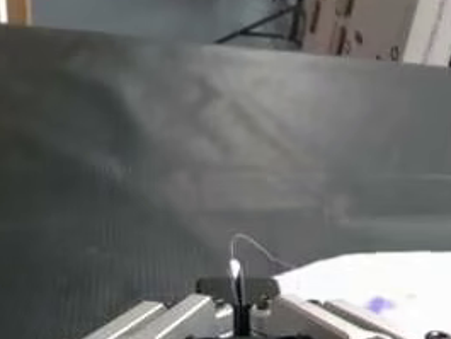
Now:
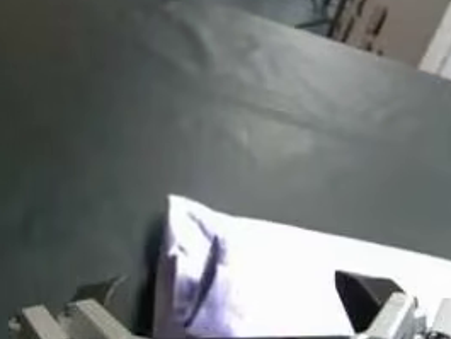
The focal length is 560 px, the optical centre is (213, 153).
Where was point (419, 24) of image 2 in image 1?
out of view
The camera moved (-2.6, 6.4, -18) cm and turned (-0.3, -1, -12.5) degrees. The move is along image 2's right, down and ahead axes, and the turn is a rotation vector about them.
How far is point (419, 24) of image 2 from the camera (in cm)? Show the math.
In image 1: out of view, so can't triangulate
Depth by eye ≈ 138.7 cm
